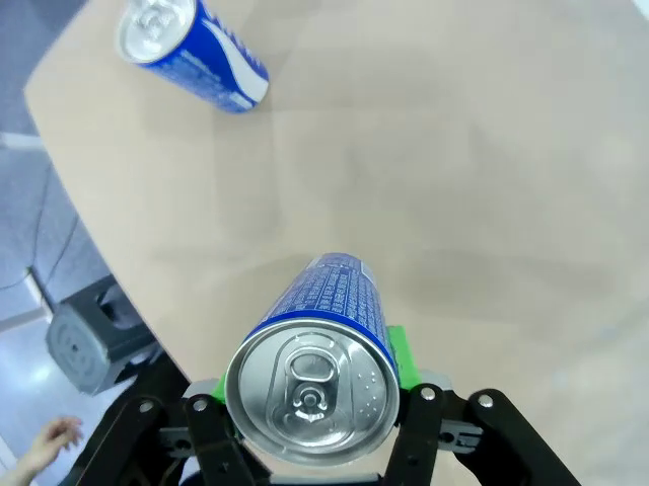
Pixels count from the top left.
Ranking the surface at <611, 128> and the surface at <114, 99> by depth, the farther comes out as the surface at <114, 99>.
Looking through the camera, the surface at <209, 348> is about 31.6 centimeters away.
The depth of the surface at <436, 54> is 25.3 centimeters.
